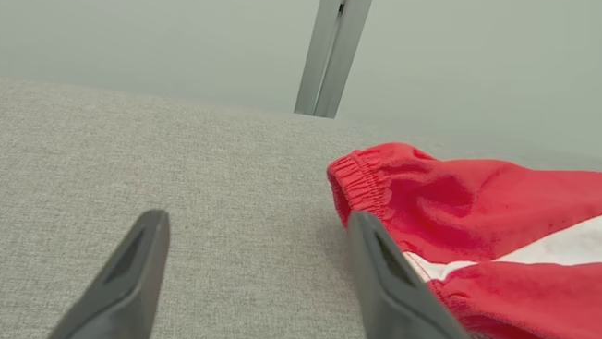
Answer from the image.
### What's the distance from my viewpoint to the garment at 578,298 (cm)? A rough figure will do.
roughly 22 centimetres

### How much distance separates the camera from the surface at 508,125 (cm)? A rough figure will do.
roughly 87 centimetres

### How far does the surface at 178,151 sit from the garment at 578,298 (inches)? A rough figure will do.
roughly 10 inches

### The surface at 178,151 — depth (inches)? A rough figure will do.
roughly 13 inches

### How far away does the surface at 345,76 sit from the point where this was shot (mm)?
roughly 772 millimetres

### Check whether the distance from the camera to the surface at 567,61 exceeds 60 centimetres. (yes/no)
yes

